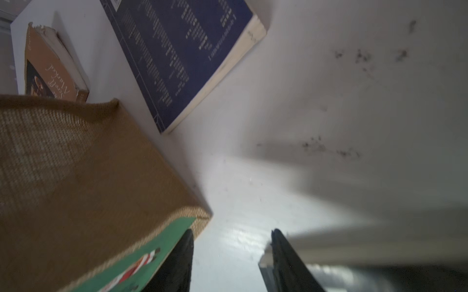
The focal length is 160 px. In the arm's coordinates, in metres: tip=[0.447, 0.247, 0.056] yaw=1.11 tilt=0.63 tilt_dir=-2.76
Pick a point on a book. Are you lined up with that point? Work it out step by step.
Book: at (184, 41)
Going straight down, the gripper lands at: (259, 208)
Offset right in the picture: about -0.062 m
Offset up in the picture: about 0.129 m
Picture right, in the arm's axes = (cos(yaw), sin(yaw)) = (cos(1.11), sin(1.11)) = (0.445, 0.896)
Picture up, in the arm's axes = (-sin(yaw), cos(yaw)) = (-0.896, 0.445)
Move = offset right * picture right + offset up * picture up = -0.062 * (0.445, 0.896) + 0.129 * (-0.896, 0.445) = (-0.143, 0.002) m
Target = tip + move = (0.447, 0.247) + (-0.143, 0.002) = (0.304, 0.249) m
Length of the move = sqrt((-0.143)^2 + 0.002^2) = 0.143 m
Lined up (within 0.02 m)? 0.143 >= 0.02, so no
